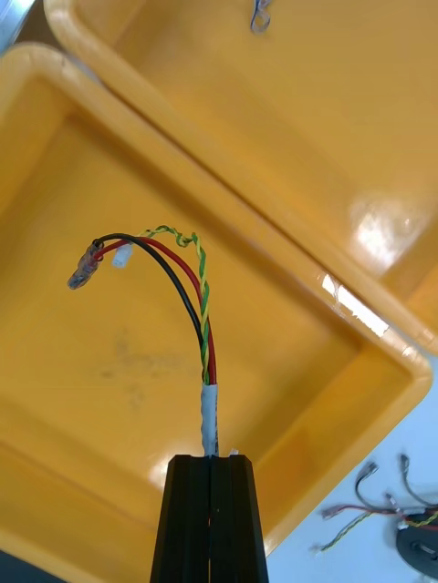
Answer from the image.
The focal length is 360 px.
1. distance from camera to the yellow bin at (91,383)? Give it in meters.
0.305 m
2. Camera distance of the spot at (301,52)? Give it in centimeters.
25.5 cm
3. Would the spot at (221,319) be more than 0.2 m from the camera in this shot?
Yes
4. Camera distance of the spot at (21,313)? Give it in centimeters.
28.6 cm
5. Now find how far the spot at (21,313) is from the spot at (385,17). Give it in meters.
0.350 m
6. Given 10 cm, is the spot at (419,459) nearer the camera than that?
No
